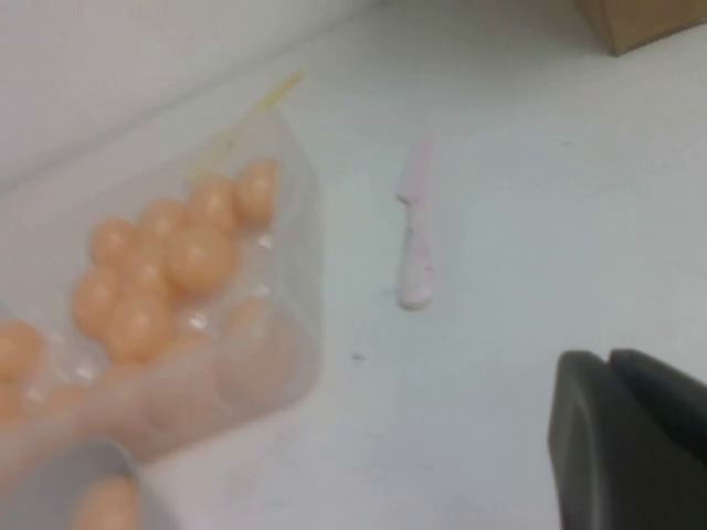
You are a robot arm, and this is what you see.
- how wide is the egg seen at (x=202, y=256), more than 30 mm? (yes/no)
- Yes.
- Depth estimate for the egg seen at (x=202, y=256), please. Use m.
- Roughly 0.466 m.
